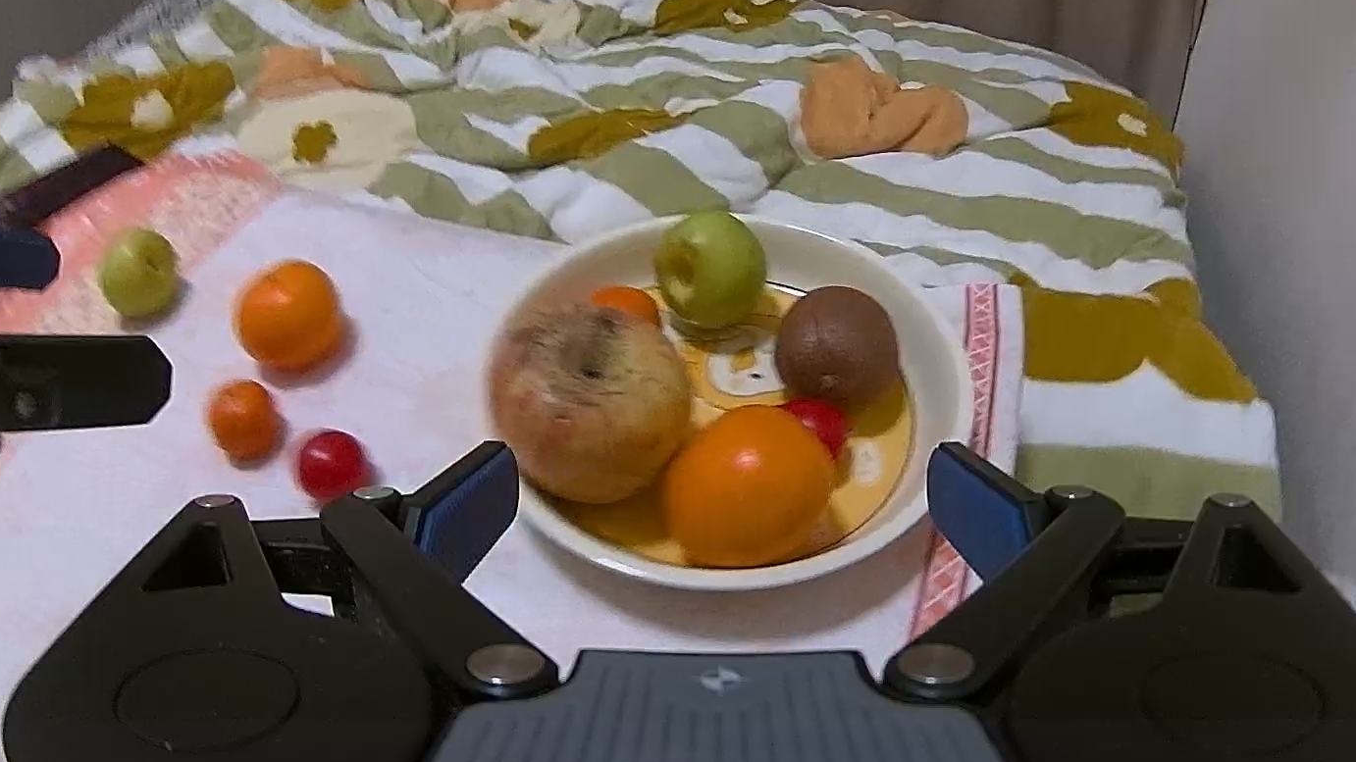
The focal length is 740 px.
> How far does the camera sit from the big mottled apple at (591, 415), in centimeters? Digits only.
22.8
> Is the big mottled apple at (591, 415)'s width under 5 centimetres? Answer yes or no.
no
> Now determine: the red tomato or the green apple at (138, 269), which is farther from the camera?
green apple
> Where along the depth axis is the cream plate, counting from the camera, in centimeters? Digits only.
30.2
